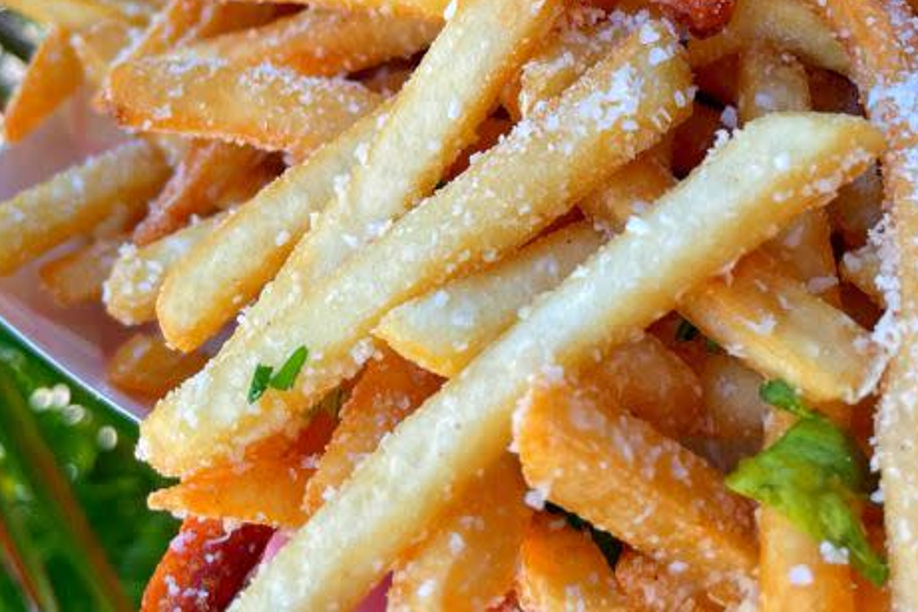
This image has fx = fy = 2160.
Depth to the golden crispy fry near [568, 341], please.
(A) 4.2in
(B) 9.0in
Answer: (B)
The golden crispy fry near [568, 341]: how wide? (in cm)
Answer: 0.7cm.
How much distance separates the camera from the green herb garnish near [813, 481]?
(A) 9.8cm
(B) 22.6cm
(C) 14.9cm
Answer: (B)
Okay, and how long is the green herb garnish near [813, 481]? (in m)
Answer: 0.024m.
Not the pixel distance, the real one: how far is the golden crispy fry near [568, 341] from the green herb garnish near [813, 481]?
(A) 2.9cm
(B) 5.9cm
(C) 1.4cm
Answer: (A)
